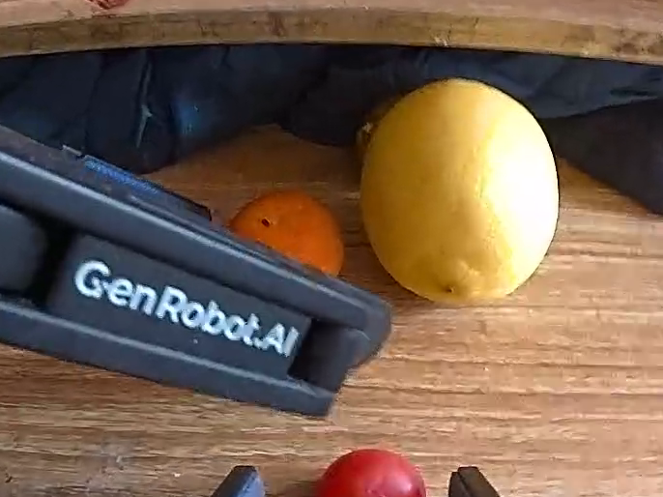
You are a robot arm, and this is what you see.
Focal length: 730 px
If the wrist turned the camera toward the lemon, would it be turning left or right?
right
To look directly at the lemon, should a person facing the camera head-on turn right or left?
left
